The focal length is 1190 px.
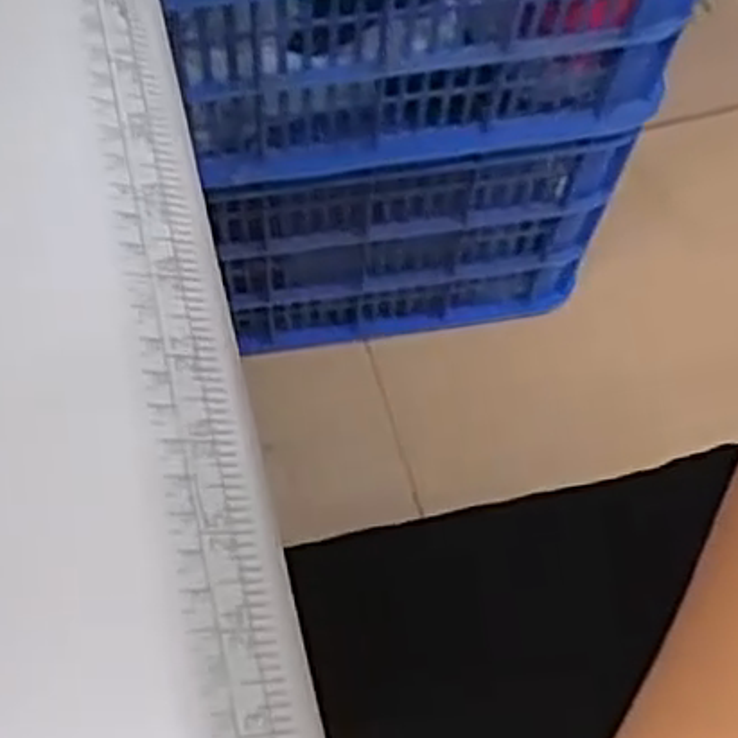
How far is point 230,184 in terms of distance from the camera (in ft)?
2.697

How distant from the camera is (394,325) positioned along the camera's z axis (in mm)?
1079

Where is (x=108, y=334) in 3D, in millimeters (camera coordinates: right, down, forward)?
(-71, -9, 315)

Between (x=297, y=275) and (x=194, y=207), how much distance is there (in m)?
0.619

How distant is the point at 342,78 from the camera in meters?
0.742

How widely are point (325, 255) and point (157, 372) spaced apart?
0.639 meters

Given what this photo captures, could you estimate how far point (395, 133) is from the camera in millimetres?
830

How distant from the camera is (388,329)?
1079mm

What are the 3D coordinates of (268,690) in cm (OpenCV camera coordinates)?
(-2.5, 8.0, 29.3)

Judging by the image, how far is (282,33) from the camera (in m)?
0.717

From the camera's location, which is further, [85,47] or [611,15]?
[611,15]

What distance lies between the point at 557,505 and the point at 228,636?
24.8cm

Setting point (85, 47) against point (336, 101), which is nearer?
point (85, 47)

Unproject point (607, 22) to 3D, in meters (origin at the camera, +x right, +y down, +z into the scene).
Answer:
(0.147, -0.217, 0.762)

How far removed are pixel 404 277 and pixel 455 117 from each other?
0.208 metres

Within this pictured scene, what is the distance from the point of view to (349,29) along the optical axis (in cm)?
72.6

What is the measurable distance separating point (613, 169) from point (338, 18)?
290mm

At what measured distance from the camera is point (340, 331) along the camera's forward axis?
42.13 inches

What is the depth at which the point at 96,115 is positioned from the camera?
0.345 metres

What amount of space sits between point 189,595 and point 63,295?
3.50 inches
